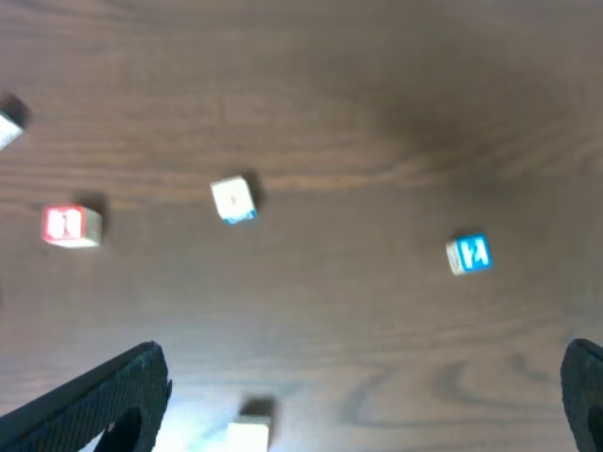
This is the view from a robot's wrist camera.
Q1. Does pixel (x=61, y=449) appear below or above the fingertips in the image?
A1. below

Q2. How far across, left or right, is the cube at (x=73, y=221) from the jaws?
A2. left: 248 mm

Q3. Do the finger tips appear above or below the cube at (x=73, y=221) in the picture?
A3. below

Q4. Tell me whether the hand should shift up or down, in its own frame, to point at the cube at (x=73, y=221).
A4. down

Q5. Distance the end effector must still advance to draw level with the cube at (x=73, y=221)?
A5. 246 mm

